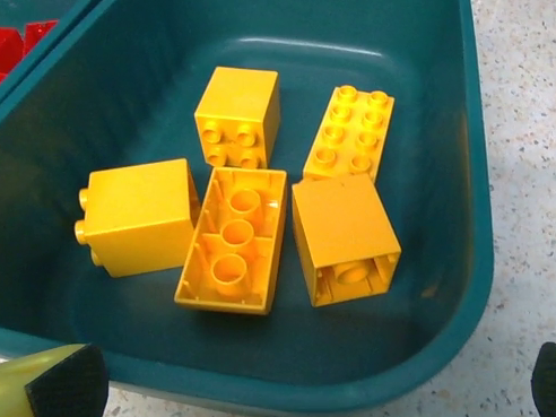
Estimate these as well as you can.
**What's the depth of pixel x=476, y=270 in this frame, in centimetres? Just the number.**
11.1

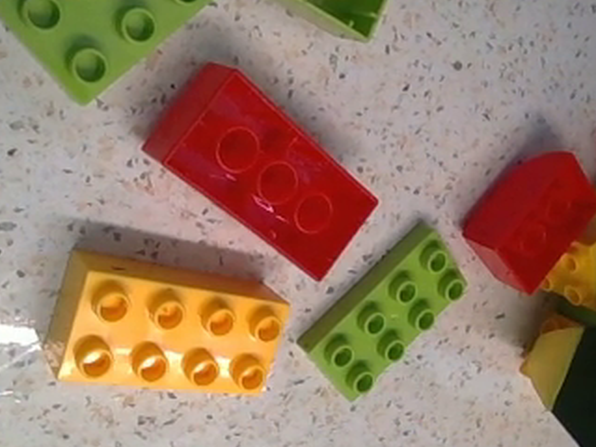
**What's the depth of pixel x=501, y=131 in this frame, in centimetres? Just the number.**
27.2

